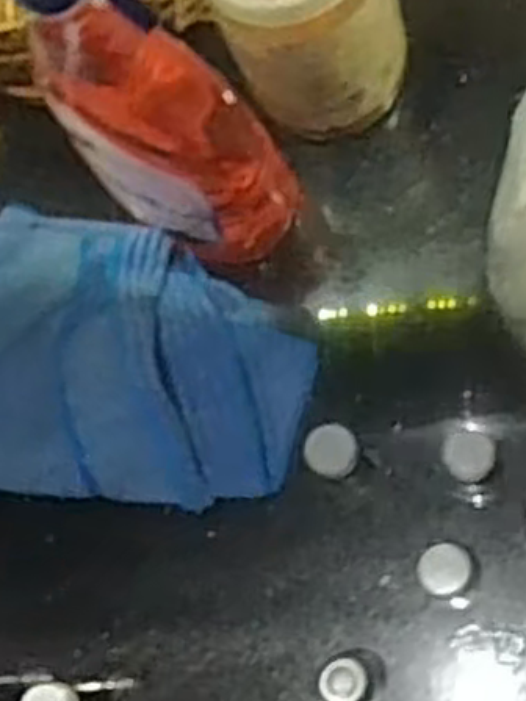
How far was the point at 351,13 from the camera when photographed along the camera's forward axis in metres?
0.571

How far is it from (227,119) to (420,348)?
0.522 ft

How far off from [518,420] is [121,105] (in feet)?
0.832

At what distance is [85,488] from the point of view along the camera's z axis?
0.633 m

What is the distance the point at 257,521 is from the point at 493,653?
0.482ft

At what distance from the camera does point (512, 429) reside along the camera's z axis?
0.607 metres

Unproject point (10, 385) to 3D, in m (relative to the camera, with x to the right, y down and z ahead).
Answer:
(-0.134, 0.020, 0.633)

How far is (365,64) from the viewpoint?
611 mm

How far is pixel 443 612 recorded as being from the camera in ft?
1.940

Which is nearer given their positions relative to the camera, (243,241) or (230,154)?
(230,154)

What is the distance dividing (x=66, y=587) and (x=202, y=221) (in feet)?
0.712

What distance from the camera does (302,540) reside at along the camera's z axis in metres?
0.621

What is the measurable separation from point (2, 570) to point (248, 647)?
0.156 m

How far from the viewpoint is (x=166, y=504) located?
24.88 inches

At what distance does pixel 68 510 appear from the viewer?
657 mm

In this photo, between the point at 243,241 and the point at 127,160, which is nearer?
the point at 127,160

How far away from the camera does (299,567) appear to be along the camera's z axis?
61.7cm

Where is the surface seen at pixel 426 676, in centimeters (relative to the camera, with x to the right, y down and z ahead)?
(8.5, 17.1, 58.5)

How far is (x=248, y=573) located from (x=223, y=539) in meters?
0.024

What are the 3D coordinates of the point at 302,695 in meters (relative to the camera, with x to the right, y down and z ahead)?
(0.020, 0.184, 0.598)
